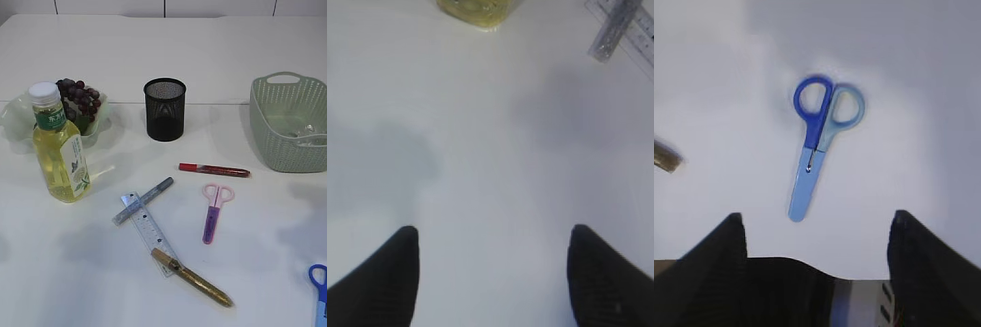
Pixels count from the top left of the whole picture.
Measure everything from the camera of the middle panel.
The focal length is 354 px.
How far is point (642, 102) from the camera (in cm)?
31.3
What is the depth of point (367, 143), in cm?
27.9
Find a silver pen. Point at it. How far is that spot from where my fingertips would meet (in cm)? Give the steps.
Where the fingertips would meet: at (493, 249), depth ~ 12.0 cm
Silver pen: at (616, 27), depth ~ 31.2 cm
Forward = object depth - fingertip depth = 31.2 - 12.0 = 19.2 cm
Right of the fingertips ~ 11.0 cm
Down from the fingertips ~ -14.4 cm
Total distance = sqrt(forward**2 + right**2 + down**2) = sqrt(19.2**2 + 11.0**2 + (-14.4)**2) = 26.4 cm
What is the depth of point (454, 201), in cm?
28.5
